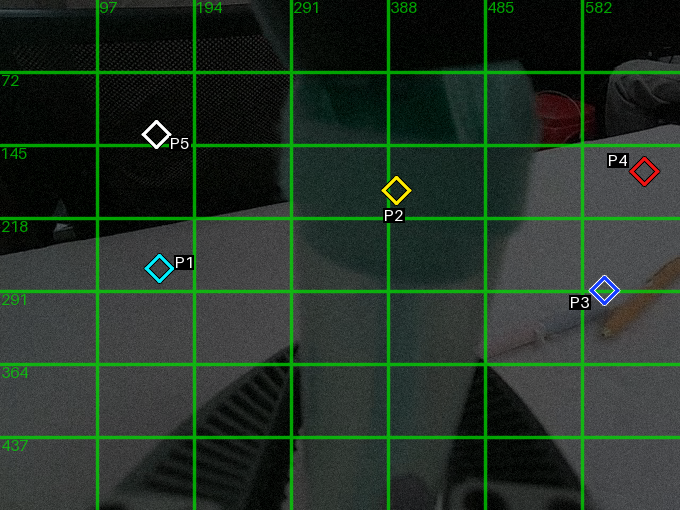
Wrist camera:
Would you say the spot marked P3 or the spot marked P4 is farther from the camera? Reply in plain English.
The spot marked P4, I'd say.
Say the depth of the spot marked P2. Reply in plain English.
Looks like 8 centimetres.
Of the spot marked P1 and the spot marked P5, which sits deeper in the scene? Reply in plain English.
I'd go with the spot marked P5.
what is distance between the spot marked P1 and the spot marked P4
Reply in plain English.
Around 53 centimetres.
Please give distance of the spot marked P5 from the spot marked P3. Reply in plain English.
My estimate is 50 centimetres.
